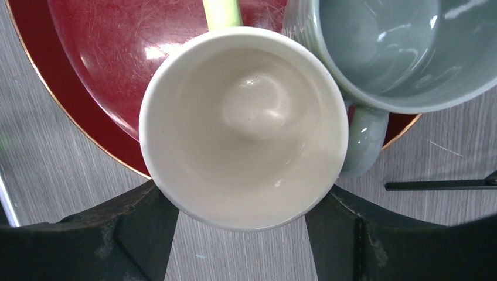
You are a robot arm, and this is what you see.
To grab the red tray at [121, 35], do I steer left or right?
=> Left
What's the forward offset of the red tray from the fingertips along the tool axis?
=> 0.104 metres
Looking at the image, does the grey-blue cup sit to the right of the end effector? Reply YES or NO.
=> YES
